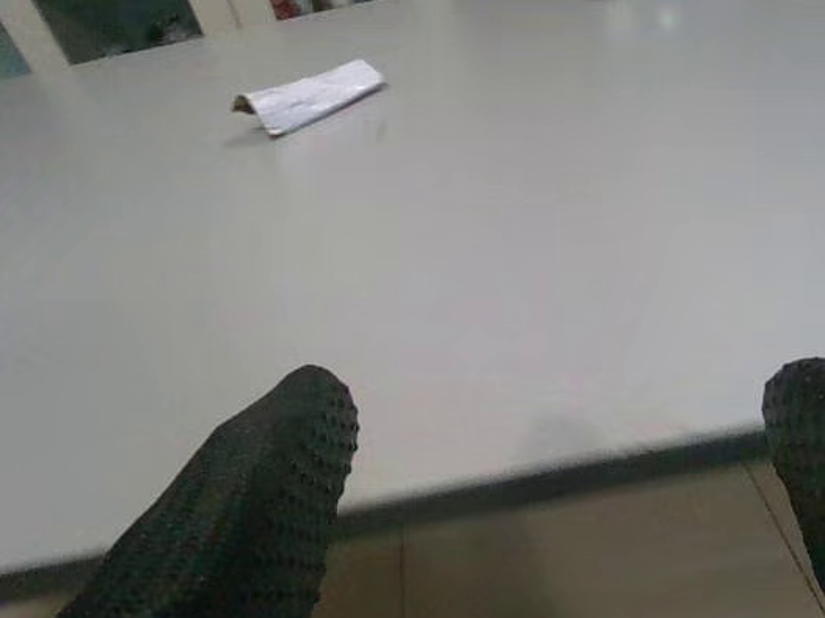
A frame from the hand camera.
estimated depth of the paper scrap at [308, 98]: 17.0 inches
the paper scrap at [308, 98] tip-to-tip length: 3.7 inches
